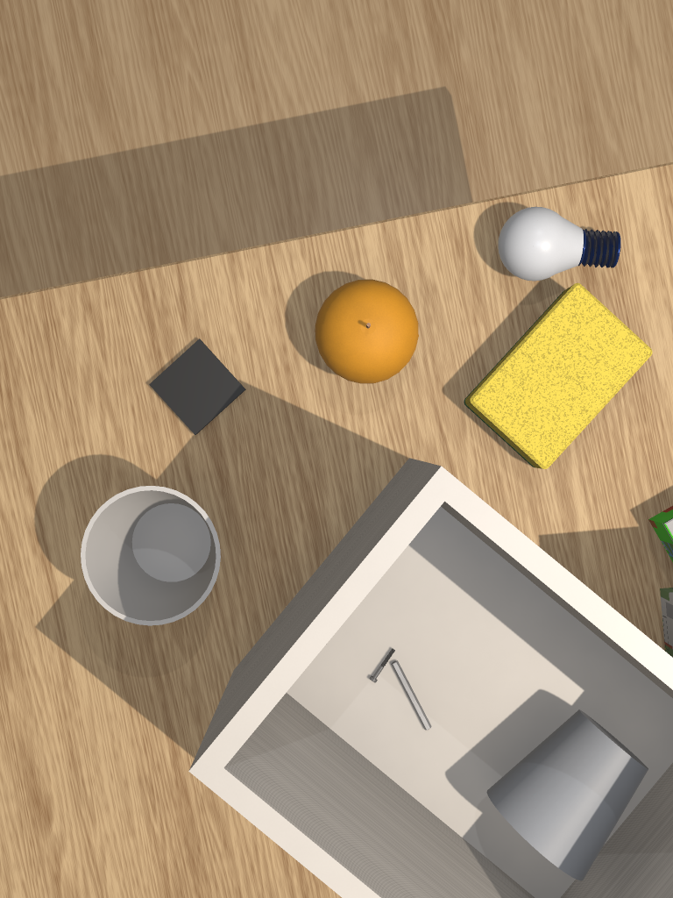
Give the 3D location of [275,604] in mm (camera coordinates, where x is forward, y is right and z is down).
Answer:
(721, -44, 113)

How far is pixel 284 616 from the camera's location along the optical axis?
0.677m

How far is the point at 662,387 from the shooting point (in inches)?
28.34

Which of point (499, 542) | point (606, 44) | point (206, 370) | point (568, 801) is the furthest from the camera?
point (606, 44)

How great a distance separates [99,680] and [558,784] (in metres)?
0.330

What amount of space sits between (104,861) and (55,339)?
1.249 ft

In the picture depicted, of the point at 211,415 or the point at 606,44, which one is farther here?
the point at 606,44

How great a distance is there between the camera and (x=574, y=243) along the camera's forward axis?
67.7 cm

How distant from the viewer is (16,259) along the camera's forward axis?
161.2 cm

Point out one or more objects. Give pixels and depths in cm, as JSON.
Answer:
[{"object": "cup", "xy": [150, 555], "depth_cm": 71.7}, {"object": "tile", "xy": [197, 387], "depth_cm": 71.3}]

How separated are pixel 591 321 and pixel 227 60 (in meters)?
1.128

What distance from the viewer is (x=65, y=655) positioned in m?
0.722

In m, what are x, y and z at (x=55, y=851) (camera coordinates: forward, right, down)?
(0.723, -0.204, 0.293)

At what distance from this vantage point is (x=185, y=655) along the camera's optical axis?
0.722 metres

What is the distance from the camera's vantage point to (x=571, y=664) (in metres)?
0.719

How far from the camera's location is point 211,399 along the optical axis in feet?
2.340

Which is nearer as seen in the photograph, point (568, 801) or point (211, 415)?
point (568, 801)

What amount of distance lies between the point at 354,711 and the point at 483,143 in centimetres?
114.6
